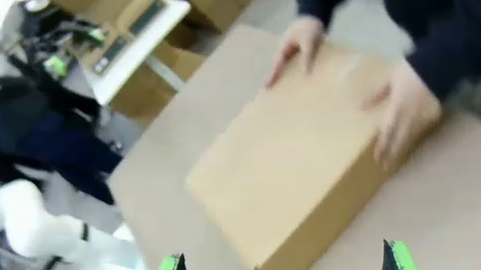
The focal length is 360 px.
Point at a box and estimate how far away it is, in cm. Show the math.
Position in the image: (291, 172)
Edges: (230, 242), (386, 62)
Size in pixels = √((386 - 230)² + (242 - 62)²) = 238 px
True size ≈ 35.2 cm
Distance from the camera = focal length × true size / size in pixels = 360 × 35.2 / 238 = 53.2 cm
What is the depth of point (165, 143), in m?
0.905
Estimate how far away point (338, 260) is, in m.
0.527
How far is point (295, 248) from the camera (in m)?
0.491
